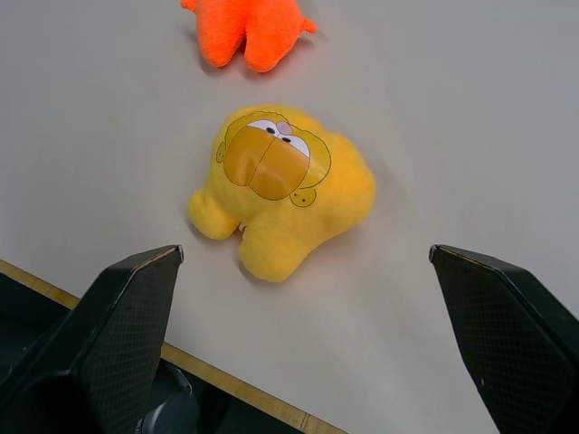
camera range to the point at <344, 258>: 24 centimeters
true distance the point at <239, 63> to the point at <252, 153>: 15 centimeters
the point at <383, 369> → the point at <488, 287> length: 15 centimeters
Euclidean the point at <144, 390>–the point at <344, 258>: 17 centimeters
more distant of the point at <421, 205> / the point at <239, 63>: the point at <239, 63>
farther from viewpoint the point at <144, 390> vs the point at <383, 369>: the point at <383, 369>
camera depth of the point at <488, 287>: 8 centimeters
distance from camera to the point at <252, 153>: 20 centimeters
